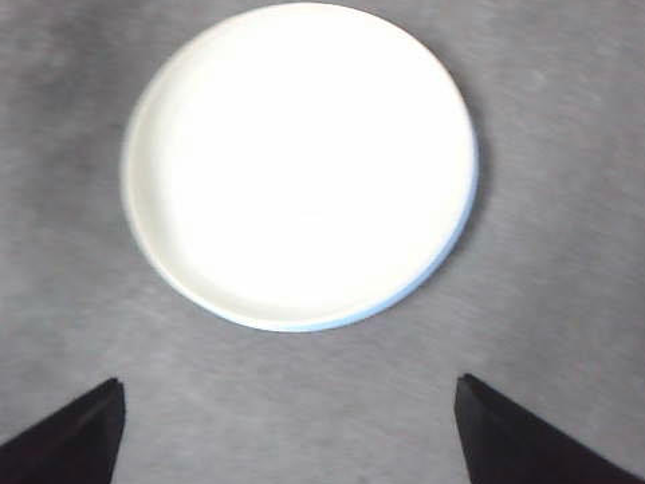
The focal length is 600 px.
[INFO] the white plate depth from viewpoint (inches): 15.1
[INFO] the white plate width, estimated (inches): 8.4
